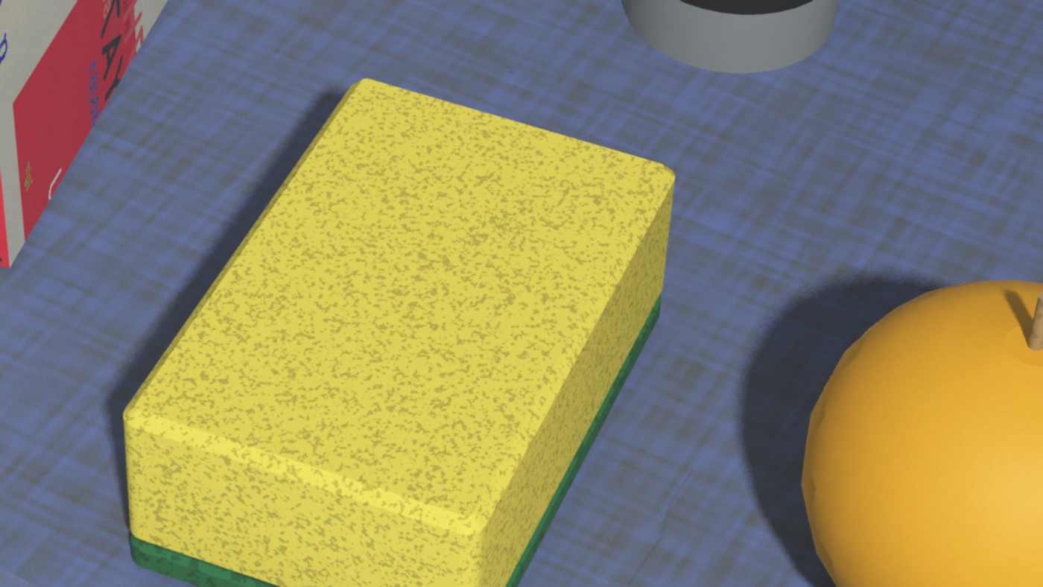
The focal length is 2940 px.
Input: Can you tell how far the sponge located at (400, 355) is from the camera in meters? No need to be exact.
Output: 0.48
Input: Which of these is closer to the viewer: the point at (678, 220) or the point at (1041, 397)?
Output: point at (1041, 397)
Input: Compared with the point at (272, 103), is the point at (188, 387) closer to the camera?
Output: Yes.
Input: What's the camera's distance to the point at (390, 6) in meters? No need to be exact.
Output: 0.60
Input: What is the depth value of the point at (48, 334) in meters? No need to be exact.
Output: 0.53
Input: Determine the distance from the sponge located at (400, 355) to the point at (678, 220). (in meters) No need to be exact.
Output: 0.10
Input: Estimate how far from the lens the point at (446, 338) is. (in meters) No need to be exact.
Output: 0.48
